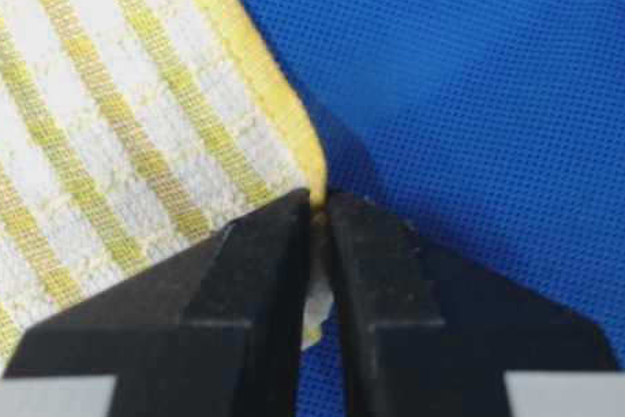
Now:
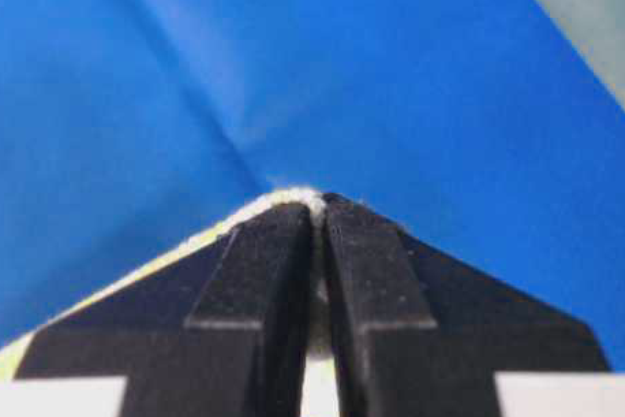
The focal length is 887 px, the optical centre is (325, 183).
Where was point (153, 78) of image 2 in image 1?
out of view
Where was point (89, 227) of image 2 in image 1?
out of view
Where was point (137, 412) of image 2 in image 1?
on the gripper
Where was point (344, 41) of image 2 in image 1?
out of view
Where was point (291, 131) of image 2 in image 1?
out of view
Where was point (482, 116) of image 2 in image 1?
out of view
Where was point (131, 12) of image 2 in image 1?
out of view
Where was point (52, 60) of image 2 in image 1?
out of view
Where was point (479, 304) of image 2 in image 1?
on the gripper
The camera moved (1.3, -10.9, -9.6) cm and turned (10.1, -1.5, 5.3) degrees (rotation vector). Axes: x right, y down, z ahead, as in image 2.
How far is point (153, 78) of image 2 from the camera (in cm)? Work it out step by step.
In image 1: out of view, so can't triangulate
Estimated depth ~ 32.6 cm
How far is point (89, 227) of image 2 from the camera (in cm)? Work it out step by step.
In image 1: out of view, so can't triangulate
Estimated depth ~ 30.8 cm
